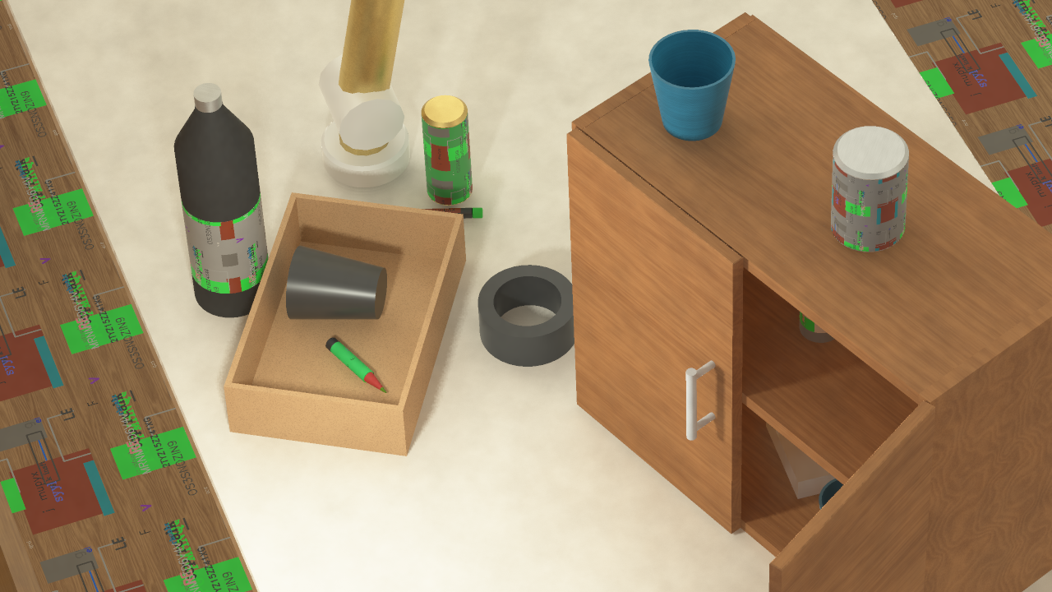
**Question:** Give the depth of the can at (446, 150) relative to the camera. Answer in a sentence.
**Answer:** The distance from the camera to the can at (446, 150) comes out to 445 centimeters.

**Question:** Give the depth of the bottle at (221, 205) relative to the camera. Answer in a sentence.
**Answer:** The distance from the camera to the bottle at (221, 205) comes out to 428 centimeters.

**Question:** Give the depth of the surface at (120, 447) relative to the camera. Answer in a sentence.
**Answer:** The distance from the camera to the surface at (120, 447) comes out to 547 centimeters.

